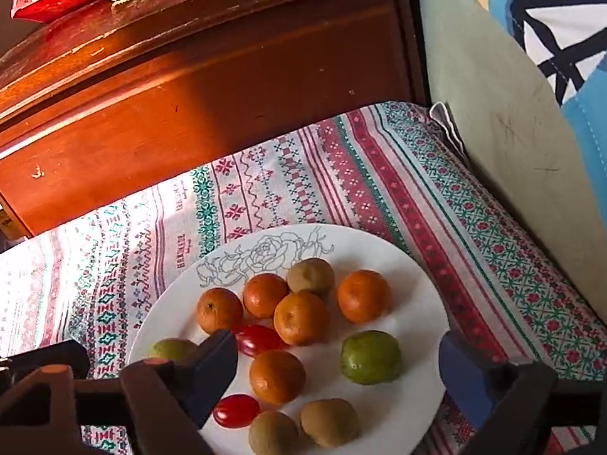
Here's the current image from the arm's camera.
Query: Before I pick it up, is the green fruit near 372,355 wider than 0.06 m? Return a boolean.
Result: False
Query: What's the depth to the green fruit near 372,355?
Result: Approx. 0.232 m.
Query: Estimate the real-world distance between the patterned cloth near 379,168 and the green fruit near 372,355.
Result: Approx. 0.182 m.
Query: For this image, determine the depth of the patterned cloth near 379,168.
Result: Approx. 0.374 m.
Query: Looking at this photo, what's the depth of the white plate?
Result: Approx. 0.227 m.
